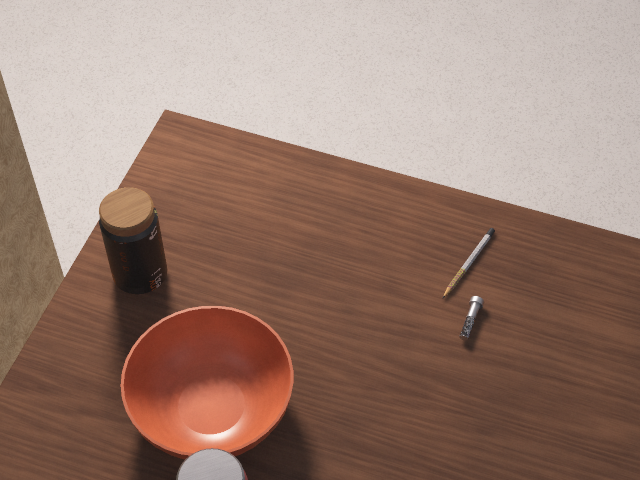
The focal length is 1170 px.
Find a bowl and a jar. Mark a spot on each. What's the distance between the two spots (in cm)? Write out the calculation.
Bowl: pixel (207, 381), depth ≈ 122.5 cm
Jar: pixel (133, 240), depth ≈ 121.1 cm
Difference across the image ≈ 16.6 cm
Depth difference = 122.5 − 121.1 = 1.4 cm
Total distance = √(difference across the image² + depth difference²) = √(16.6² + 1.4²) = 16.7 cm
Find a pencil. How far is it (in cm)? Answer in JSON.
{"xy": [469, 261], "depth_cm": 131.4}
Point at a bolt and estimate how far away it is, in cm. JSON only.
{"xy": [471, 316], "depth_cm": 126.4}
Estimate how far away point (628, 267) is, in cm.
131.8
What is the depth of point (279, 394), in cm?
119.0
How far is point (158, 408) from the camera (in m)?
1.20
